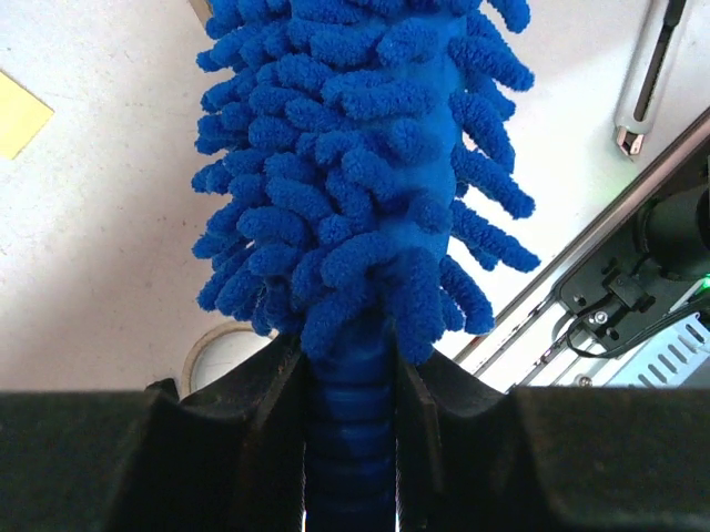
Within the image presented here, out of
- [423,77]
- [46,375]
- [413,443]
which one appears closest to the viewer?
[413,443]

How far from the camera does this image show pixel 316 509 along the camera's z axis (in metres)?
0.105

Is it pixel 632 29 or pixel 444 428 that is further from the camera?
pixel 632 29

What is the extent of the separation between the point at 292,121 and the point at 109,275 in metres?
0.296

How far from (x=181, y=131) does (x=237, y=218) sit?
0.273 m

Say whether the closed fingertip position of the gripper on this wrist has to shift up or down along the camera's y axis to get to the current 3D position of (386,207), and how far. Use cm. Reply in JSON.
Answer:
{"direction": "up", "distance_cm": 3.1}

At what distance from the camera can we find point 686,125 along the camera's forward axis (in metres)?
0.348

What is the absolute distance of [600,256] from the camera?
0.332 metres

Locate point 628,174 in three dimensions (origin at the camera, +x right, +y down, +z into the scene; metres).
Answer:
(0.218, -0.073, 0.345)

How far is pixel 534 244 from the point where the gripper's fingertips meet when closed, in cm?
24.1

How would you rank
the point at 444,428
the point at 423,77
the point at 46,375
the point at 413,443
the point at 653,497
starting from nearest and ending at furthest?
the point at 653,497, the point at 444,428, the point at 413,443, the point at 423,77, the point at 46,375

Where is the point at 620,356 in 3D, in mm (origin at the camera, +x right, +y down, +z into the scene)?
(203, 69, 330)

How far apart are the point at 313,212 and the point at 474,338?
0.262 meters

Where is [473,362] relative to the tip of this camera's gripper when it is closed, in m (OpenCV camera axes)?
(0.092, 0.057, 0.186)

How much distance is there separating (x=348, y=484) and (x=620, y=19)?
42.0 cm

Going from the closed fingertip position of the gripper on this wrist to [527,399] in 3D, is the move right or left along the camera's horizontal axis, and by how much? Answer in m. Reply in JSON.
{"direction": "right", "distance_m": 0.016}

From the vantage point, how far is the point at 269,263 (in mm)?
107

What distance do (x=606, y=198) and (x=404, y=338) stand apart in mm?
317

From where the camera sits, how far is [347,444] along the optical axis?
0.104m

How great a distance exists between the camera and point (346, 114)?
103 millimetres

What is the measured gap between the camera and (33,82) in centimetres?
35.0

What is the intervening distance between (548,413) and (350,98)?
82 millimetres

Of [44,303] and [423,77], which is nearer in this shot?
[423,77]

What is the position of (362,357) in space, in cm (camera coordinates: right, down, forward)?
(0.2, 2.2, 10.5)

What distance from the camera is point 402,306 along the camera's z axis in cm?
10.0

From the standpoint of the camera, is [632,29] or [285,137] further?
[632,29]

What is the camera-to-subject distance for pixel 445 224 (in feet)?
0.325
